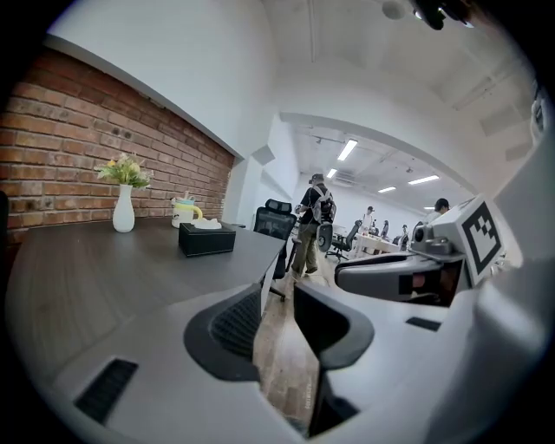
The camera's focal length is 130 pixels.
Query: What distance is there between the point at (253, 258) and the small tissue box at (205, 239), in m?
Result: 0.213 m
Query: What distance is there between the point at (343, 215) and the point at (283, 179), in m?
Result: 3.192 m
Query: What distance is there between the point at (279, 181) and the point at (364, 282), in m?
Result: 2.975 m
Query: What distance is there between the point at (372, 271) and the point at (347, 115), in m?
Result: 1.792 m
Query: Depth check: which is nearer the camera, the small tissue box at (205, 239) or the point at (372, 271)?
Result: The point at (372, 271)
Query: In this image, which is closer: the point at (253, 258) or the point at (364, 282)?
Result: The point at (364, 282)
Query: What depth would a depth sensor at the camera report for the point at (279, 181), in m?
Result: 2.908 m
